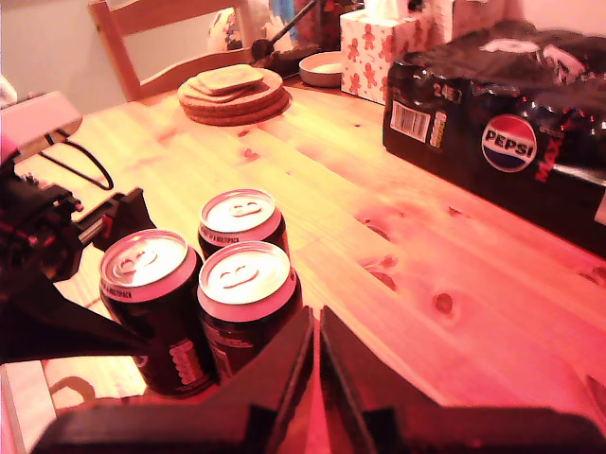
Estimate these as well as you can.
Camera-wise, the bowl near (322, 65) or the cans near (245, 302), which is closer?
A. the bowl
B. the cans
B
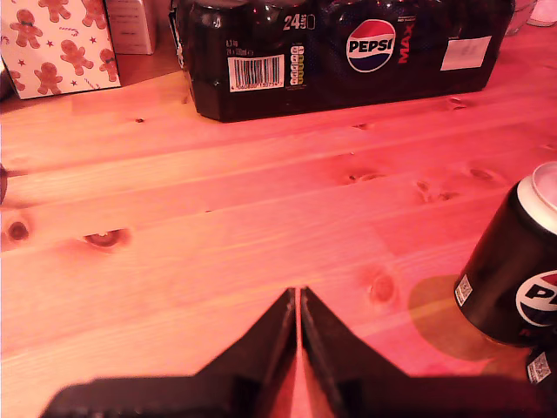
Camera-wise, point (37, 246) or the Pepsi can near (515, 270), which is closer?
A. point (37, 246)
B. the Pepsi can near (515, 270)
B
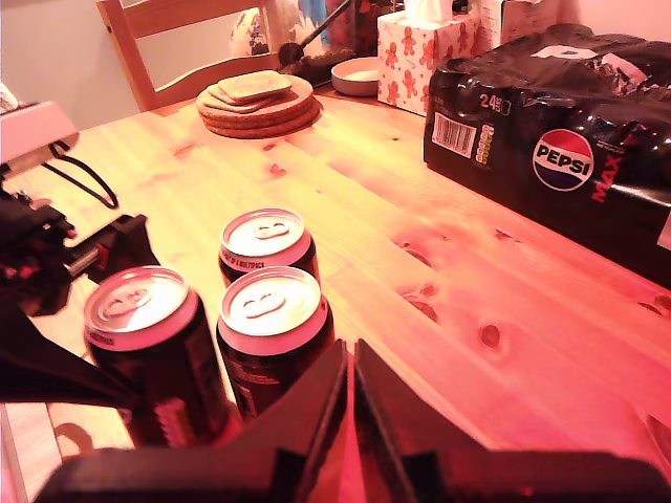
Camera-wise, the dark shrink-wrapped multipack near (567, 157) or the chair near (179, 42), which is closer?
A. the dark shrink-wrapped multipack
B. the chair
A
